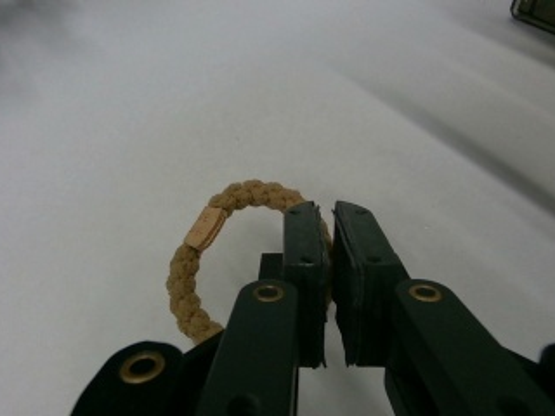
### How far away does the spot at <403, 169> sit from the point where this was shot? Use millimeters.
160 mm

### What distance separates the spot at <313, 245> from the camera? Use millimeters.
79 mm

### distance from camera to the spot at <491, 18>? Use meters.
0.198 m

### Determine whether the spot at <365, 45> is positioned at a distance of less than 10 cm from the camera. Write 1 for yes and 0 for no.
0

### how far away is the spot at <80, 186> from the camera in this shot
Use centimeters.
19.2 cm

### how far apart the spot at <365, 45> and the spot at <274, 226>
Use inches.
4.7 in

